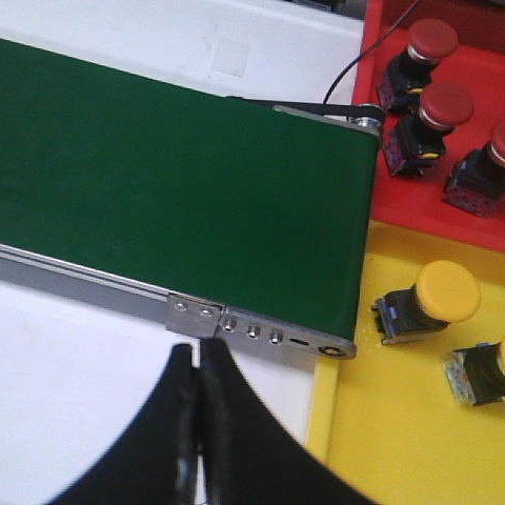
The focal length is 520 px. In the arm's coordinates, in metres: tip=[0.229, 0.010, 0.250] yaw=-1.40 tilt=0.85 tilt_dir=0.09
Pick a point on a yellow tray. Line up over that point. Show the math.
Yellow tray: at (411, 447)
Where the gripper would land: (173, 469)
Gap right in the picture ≈ 0.154 m
Gap up in the picture ≈ 0.013 m
Picture right, in the arm's axes = (cos(yaw), sin(yaw)) = (cos(-1.40), sin(-1.40)) = (0.170, -0.985)
Picture up, in the arm's axes = (-sin(yaw), cos(yaw)) = (0.985, 0.170)
Move = gap right * picture right + gap up * picture up = 0.154 * (0.170, -0.985) + 0.013 * (0.985, 0.170) = (0.039, -0.149) m
New position = tip + move = (0.229, 0.010) + (0.039, -0.149) = (0.268, -0.139) m
Length of the move = sqrt(0.039^2 + (-0.149)^2) = 0.154 m
Lined up before the move (within 0.02 m)? 0.154 >= 0.02, so no
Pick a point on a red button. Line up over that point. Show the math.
Red button: at (432, 37)
Where the gripper would land: (173, 469)
Gap right in the picture ≈ 0.190 m
Gap up in the picture ≈ 0.292 m
Picture right, in the arm's axes = (cos(yaw), sin(yaw)) = (cos(-1.40), sin(-1.40)) = (0.170, -0.985)
Picture up, in the arm's axes = (-sin(yaw), cos(yaw)) = (0.985, 0.170)
Move = gap right * picture right + gap up * picture up = 0.190 * (0.170, -0.985) + 0.292 * (0.985, 0.170) = (0.320, -0.138) m
New position = tip + move = (0.229, 0.010) + (0.320, -0.138) = (0.549, -0.128) m
Length of the move = sqrt(0.320^2 + (-0.138)^2) = 0.348 m
Lined up before the move (within 0.02 m)? 0.348 >= 0.02, so no
